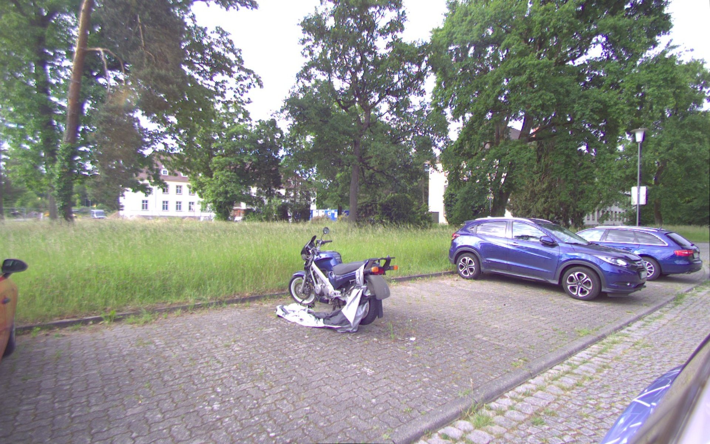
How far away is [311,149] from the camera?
2531 centimetres

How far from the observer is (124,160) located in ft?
60.3

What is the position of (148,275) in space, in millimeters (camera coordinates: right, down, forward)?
(-3337, 907, 6055)

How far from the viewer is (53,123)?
23.2m

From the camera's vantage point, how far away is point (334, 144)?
25289 millimetres

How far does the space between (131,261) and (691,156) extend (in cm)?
6192

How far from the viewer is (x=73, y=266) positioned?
572 centimetres

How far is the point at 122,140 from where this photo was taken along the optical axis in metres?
17.7

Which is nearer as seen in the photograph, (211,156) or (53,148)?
(53,148)

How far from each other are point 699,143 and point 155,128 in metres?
61.8

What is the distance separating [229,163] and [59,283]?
142 feet

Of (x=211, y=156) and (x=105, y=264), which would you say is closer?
(x=105, y=264)

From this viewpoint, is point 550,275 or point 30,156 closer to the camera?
point 550,275

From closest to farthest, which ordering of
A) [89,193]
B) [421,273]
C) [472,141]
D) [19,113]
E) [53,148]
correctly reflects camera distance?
[421,273] → [89,193] → [19,113] → [53,148] → [472,141]

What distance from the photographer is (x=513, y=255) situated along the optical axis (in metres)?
8.44

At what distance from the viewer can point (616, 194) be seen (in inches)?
1990

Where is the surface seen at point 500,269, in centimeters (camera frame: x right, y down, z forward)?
(360, 120, 878)

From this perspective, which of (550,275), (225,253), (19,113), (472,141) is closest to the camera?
(225,253)

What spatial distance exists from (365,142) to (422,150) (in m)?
4.42

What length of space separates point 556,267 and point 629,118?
24517mm

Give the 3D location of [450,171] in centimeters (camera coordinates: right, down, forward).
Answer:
(920, -405, 3362)

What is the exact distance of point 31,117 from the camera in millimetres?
20719

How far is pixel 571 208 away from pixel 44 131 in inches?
1884
